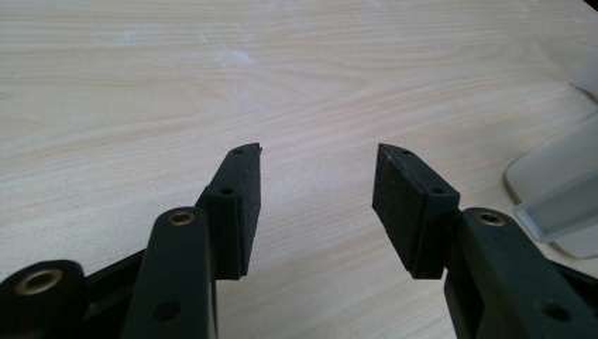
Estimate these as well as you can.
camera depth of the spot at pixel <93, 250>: 5.0 in.
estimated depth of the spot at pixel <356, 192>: 6.9 in.
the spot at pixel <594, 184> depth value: 5.4 in.
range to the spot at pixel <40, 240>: 4.9 in.
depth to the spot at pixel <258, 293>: 5.3 in.
